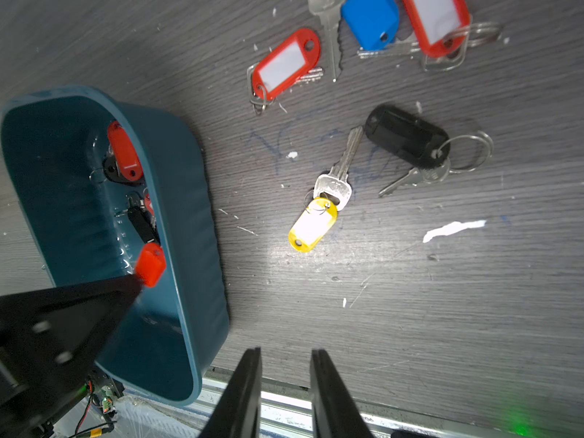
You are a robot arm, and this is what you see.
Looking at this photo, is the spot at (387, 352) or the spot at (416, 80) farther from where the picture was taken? the spot at (387, 352)
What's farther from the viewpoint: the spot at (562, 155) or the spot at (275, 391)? the spot at (275, 391)
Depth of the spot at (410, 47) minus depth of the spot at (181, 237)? -0.042 metres
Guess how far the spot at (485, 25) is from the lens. 0.119 metres
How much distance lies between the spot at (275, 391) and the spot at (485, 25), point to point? 0.319 metres
